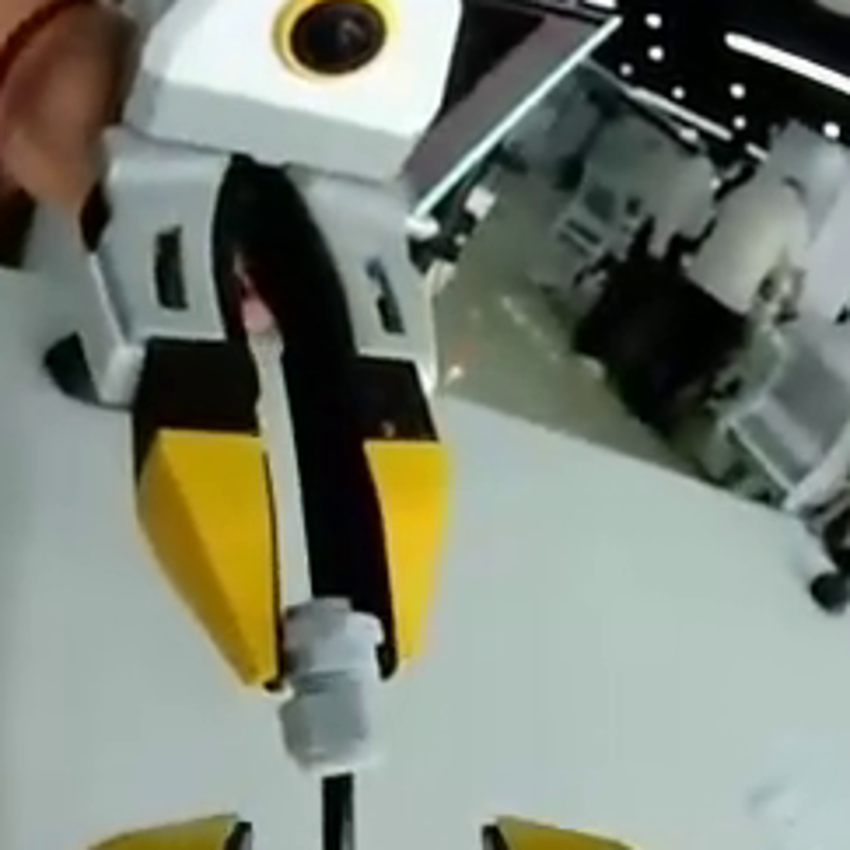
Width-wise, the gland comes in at 0.7 inches.
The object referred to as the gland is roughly 1.3 inches long.
